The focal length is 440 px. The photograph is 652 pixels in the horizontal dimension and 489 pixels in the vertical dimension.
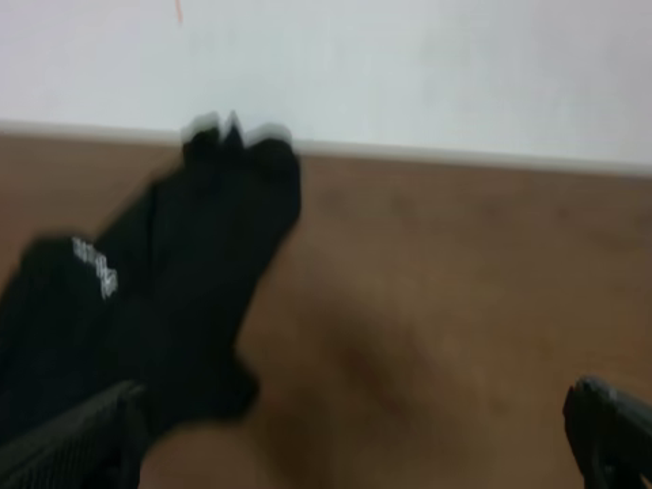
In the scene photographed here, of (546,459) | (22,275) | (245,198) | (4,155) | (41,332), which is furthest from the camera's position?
(4,155)

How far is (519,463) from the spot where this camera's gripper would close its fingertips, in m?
0.308

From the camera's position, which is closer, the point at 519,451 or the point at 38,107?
the point at 519,451

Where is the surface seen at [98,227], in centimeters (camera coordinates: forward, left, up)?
(49.5, 24.4, 1.8)

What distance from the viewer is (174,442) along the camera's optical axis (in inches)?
13.50

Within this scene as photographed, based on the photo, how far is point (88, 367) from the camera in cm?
37.4

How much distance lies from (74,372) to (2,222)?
9.06 inches

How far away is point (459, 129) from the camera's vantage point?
562 millimetres

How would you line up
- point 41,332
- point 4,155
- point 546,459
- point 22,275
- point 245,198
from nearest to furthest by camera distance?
point 546,459 < point 41,332 < point 22,275 < point 245,198 < point 4,155

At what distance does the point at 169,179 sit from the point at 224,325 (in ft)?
0.682

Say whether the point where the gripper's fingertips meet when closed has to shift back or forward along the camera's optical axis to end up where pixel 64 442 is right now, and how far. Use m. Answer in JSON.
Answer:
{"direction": "back", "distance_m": 0.024}

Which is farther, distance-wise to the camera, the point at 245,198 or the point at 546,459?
the point at 245,198

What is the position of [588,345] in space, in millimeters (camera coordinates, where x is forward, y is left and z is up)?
(400, -251, -97)

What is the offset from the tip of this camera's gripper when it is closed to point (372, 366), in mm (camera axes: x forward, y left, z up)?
(291, -35, -73)

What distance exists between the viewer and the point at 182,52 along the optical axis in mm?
516

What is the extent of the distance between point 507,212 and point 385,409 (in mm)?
296

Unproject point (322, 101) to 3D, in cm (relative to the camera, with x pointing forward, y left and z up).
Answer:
(54.7, 0.3, 17.7)

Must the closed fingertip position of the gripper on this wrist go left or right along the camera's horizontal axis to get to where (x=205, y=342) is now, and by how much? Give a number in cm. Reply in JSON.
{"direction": "left", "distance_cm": 11.0}

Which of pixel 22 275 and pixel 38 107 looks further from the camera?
pixel 38 107

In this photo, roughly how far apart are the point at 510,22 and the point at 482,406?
0.397 m

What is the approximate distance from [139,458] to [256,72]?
0.500 metres

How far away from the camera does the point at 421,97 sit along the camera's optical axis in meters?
0.532

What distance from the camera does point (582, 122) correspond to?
540 mm

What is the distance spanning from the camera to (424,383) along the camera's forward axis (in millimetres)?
375

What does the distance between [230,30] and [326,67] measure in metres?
0.112

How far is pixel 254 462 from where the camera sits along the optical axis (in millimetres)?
333

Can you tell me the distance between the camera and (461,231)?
0.500m
